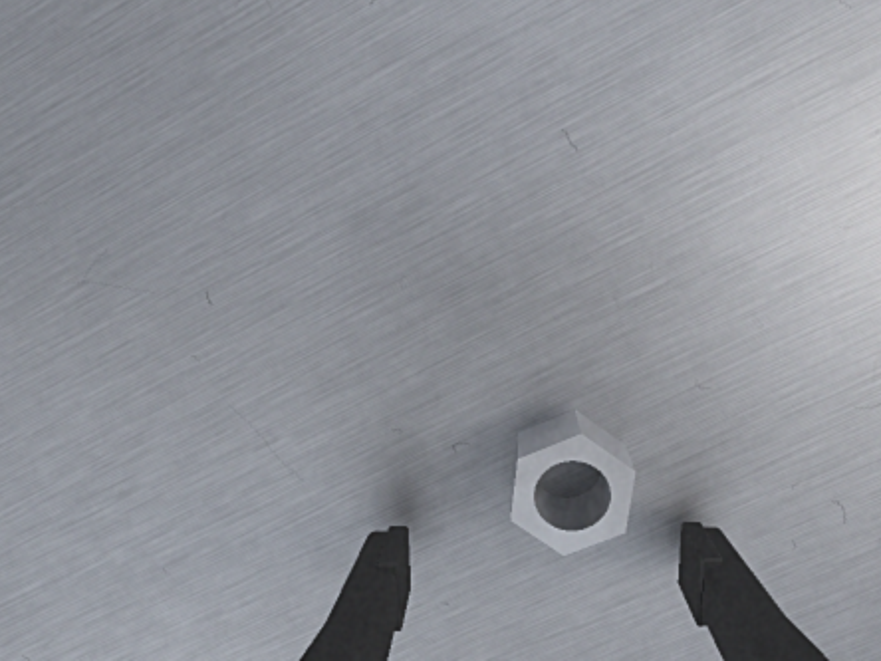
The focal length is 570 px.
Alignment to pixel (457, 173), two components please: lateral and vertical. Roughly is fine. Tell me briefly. About 1 inch to the left and 3 inches up.
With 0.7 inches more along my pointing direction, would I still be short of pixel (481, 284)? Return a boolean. False
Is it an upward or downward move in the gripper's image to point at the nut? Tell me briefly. Move the hand up.
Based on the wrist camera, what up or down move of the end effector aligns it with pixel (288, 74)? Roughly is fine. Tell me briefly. About 4 inches up.
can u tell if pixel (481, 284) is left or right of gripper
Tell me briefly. Left, I think.
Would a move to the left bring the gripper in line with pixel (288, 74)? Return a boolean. True
